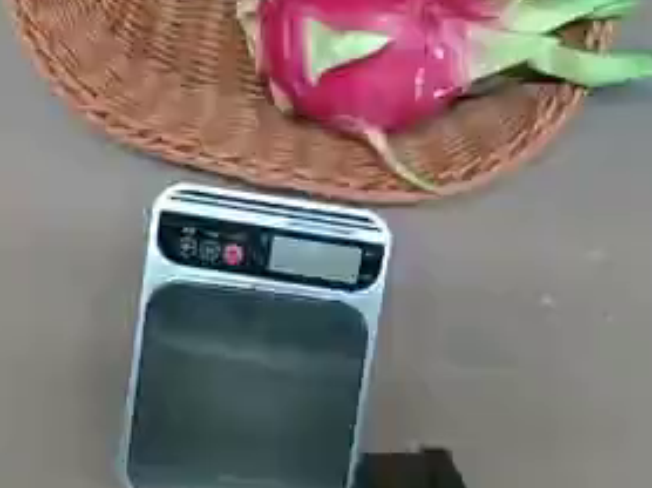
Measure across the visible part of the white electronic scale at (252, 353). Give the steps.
Physical size ~ 14.6 cm
Opposite edges: (133, 338), (368, 369)
Apparent size = sqrt((368 - 133)**2 + (369 - 338)**2) = 237 px
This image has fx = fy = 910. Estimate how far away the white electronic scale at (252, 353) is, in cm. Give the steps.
Distance = focal length * physical size / apparent size = 910 * 14.6 / 237 = 56.1 cm
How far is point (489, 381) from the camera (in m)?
0.579
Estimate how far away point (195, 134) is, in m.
0.518
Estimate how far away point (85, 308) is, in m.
0.587
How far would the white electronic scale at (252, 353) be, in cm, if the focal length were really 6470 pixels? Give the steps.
Distance = focal length * physical size / apparent size = 6470 * 14.6 / 237 = 398.6 cm
